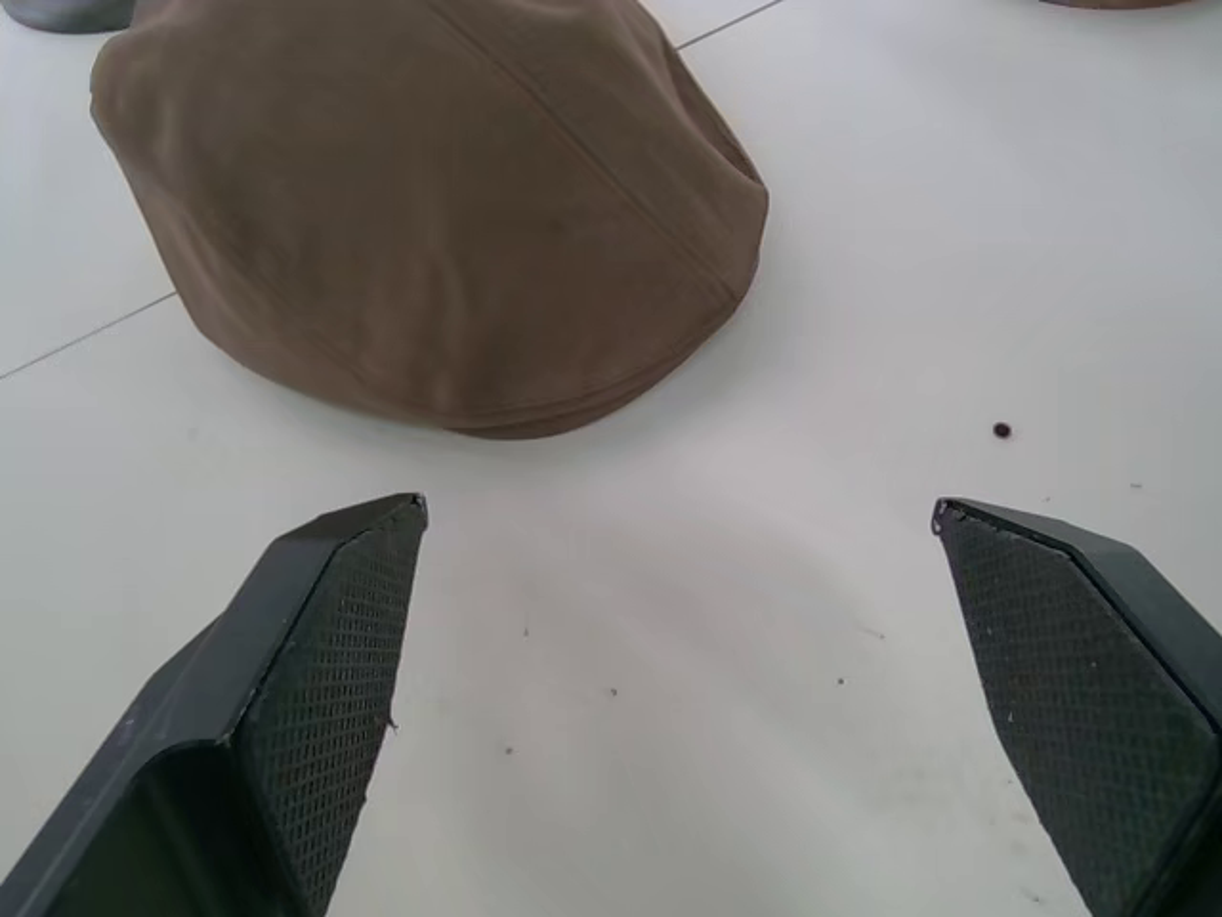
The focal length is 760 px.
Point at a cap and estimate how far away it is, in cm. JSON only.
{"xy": [430, 201], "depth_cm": 21.8}
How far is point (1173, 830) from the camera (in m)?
0.061
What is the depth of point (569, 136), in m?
0.225
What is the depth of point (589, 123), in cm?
22.7
